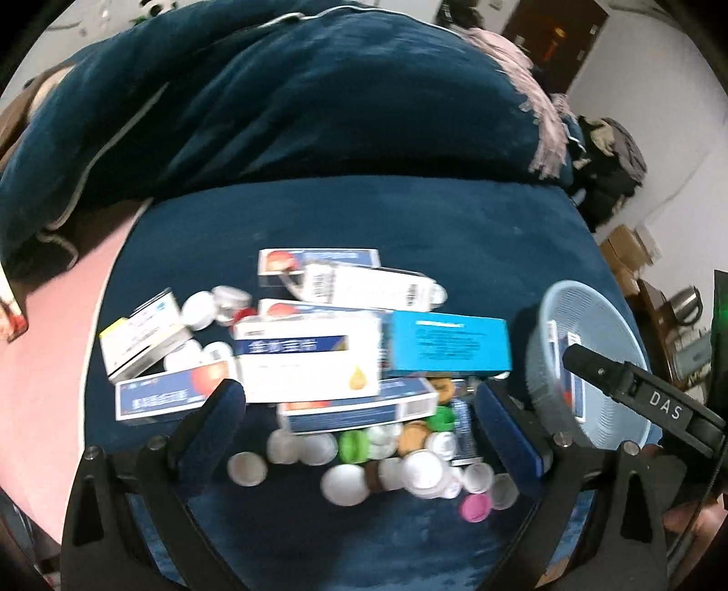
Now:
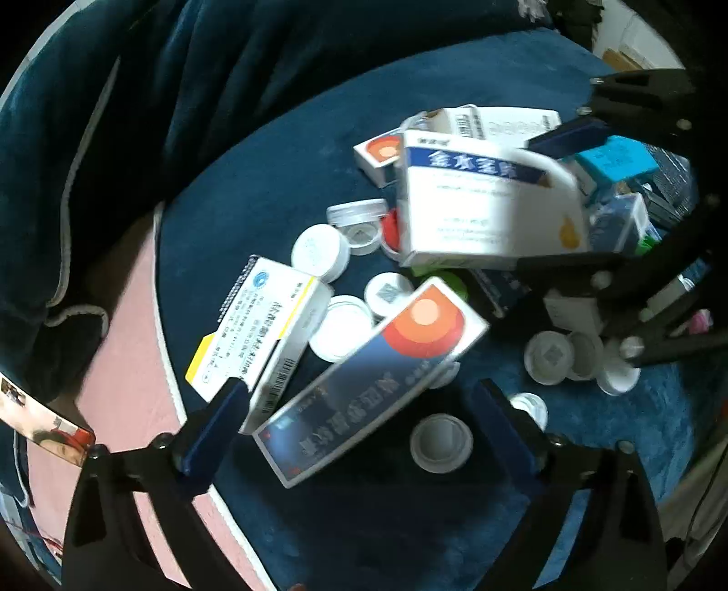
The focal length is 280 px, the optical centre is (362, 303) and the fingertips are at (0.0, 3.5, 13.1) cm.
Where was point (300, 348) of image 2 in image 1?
[159, 356]
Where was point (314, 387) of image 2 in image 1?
[151, 377]
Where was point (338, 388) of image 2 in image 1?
[160, 384]
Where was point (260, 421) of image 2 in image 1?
[124, 379]
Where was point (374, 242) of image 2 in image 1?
[229, 321]
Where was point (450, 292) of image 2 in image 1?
[233, 369]
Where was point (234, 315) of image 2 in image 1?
[139, 318]
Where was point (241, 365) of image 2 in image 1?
[127, 347]
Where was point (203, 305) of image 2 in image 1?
[130, 295]
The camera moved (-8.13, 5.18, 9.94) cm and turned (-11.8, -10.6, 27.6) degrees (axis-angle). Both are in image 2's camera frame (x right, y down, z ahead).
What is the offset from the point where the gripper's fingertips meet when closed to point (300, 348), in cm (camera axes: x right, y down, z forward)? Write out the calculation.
In image 1: (159, 356)
Lens distortion: too large to triangulate
Depth by eye ≈ 15.8 cm
Right of the camera ≈ -3.6 cm
Down from the camera ≈ 2.7 cm
Offset = (right, down, depth) - fingertips = (-3.6, 2.7, 15.8) - (0.0, 3.5, 13.1) = (-3.6, -0.8, 2.7) cm
Is that point where the fingertips would close? no
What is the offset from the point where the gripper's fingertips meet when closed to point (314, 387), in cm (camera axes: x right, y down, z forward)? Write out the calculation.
In image 1: (151, 377)
Lens distortion: too large to triangulate
Depth by eye ≈ 13.0 cm
Right of the camera ≈ -2.3 cm
Down from the camera ≈ 4.1 cm
Offset = (right, down, depth) - fingertips = (-2.3, 4.1, 13.0) - (0.0, 3.5, 13.1) = (-2.3, 0.6, -0.1) cm
Is that point where the fingertips would close? maybe
